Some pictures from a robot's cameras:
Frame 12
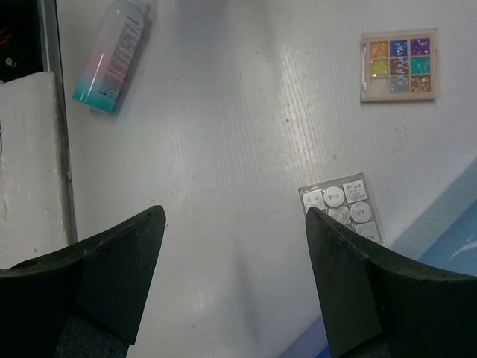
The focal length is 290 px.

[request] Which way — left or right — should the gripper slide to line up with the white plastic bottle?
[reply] Left.
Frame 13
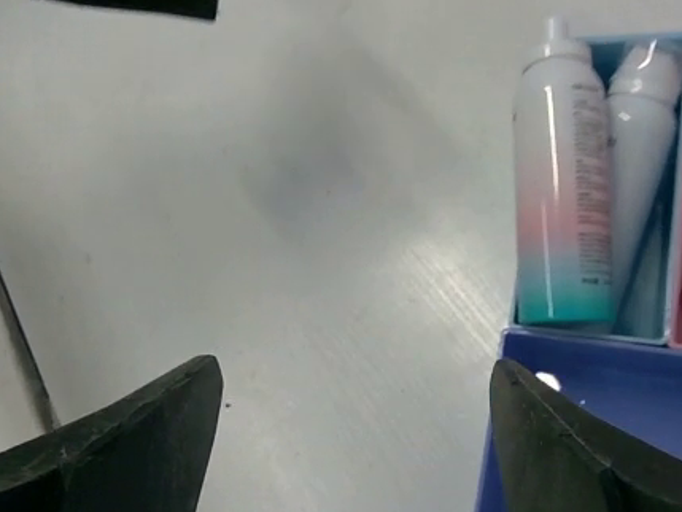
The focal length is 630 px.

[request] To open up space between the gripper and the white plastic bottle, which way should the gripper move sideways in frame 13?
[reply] Left.
